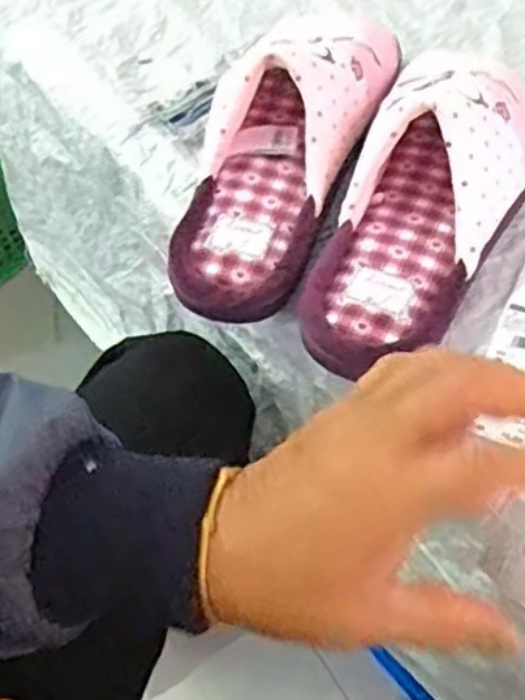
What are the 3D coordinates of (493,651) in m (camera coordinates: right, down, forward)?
(0.085, 0.111, 0.295)

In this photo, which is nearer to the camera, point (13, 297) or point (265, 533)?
point (265, 533)

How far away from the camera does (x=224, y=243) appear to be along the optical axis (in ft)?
1.476

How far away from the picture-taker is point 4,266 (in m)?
1.145

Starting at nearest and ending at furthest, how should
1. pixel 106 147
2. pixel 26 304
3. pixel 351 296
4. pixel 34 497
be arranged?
pixel 34 497
pixel 351 296
pixel 106 147
pixel 26 304

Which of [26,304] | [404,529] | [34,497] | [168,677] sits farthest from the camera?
[26,304]

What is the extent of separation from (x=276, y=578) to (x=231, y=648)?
614mm

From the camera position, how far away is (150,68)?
56.7 centimetres

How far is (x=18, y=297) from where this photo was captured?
1062mm

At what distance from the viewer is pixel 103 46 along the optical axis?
22.67 inches

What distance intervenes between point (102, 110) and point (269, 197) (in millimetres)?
156

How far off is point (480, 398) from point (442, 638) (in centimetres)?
9.0

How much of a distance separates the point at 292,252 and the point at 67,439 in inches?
6.99

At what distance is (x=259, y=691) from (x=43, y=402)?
61.7 centimetres

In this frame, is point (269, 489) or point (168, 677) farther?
point (168, 677)

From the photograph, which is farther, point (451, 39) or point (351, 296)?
point (451, 39)

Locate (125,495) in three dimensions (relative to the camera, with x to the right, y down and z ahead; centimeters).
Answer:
(-5.5, 5.9, 32.4)

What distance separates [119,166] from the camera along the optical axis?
0.536 m

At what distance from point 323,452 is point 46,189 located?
428 mm

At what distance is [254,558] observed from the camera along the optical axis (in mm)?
290

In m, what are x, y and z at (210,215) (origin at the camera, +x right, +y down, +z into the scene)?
(-0.030, -0.078, 0.462)

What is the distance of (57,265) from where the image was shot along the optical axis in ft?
2.844

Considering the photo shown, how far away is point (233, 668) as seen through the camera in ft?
2.778
